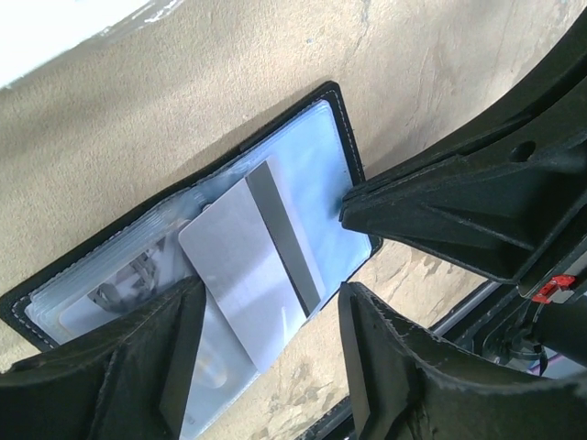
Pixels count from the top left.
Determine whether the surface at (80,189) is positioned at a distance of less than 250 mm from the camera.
Yes
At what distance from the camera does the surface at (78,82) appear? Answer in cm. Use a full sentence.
In this image, the depth of the surface at (78,82) is roughly 12 cm.
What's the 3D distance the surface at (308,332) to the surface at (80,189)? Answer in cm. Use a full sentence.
The segment joining the surface at (308,332) and the surface at (80,189) has a length of 14 cm.
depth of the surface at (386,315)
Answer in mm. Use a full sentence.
The distance between the lens and the surface at (386,315) is 105 mm.
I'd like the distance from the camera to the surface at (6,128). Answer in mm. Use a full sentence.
The surface at (6,128) sits 117 mm from the camera.
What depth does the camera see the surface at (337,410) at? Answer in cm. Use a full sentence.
The distance from the camera to the surface at (337,410) is 27 cm.
